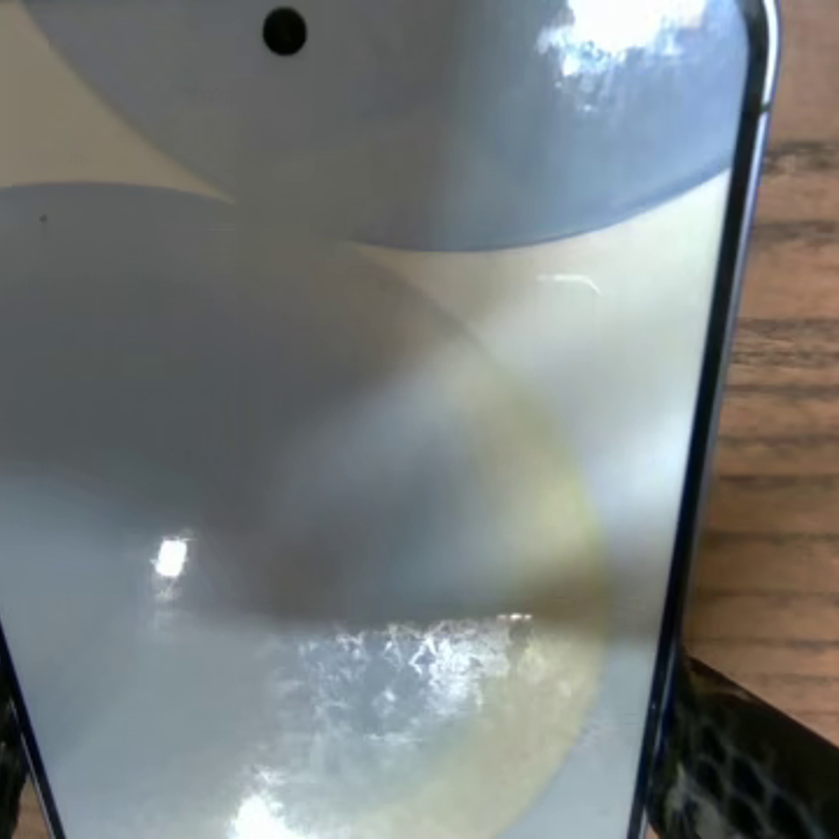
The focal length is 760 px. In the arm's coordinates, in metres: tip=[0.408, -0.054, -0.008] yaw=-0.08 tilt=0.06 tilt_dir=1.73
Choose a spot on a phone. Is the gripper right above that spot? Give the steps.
Phone: pixel (308, 245)
Spot straight below the gripper: (341, 688)
Gap right in the picture ≈ -0.003 m
Gap up in the picture ≈ 0.057 m
Picture right, in the arm's axes = (cos(yaw), sin(yaw)) = (cos(-0.08), sin(-0.08)) = (0.997, -0.080)
Picture up, in the arm's axes = (-sin(yaw), cos(yaw)) = (0.080, 0.997)
Move = gap right · picture right + gap up · picture up = -0.003 · (0.997, -0.080) + 0.057 · (0.080, 0.997) = (0.002, 0.057) m
Goal = tip + move = (0.408, -0.054) + (0.002, 0.057) = (0.410, 0.003) m
Distance to move = √(0.002² + 0.057²) = 0.057 m
Lined up (within 0.02 m)? 0.057 ≥ 0.02, so no
